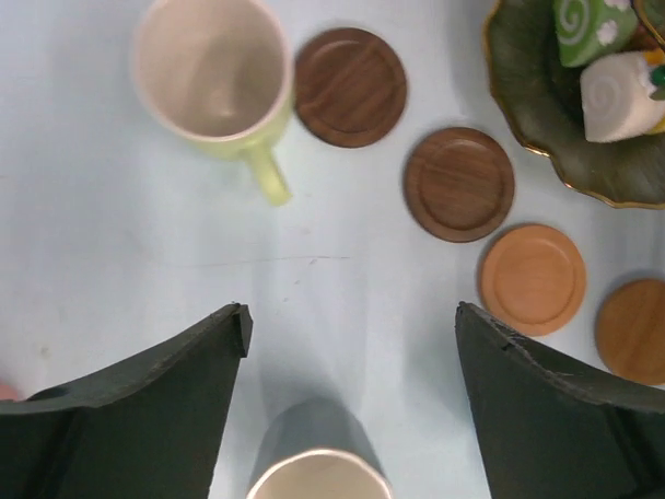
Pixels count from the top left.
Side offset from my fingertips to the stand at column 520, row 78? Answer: 12.9 cm right.
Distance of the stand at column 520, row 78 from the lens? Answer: 32.2 cm.
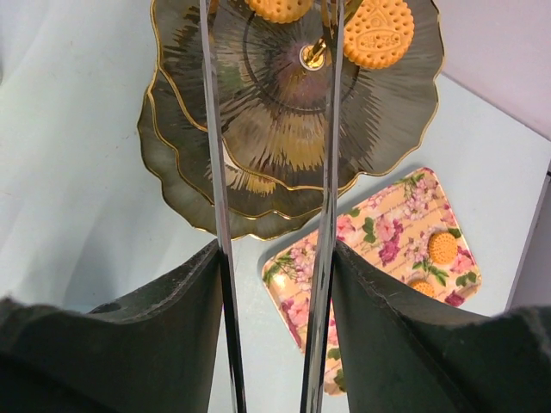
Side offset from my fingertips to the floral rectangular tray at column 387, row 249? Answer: 15.6 cm right.
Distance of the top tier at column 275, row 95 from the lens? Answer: 19.5 cm.
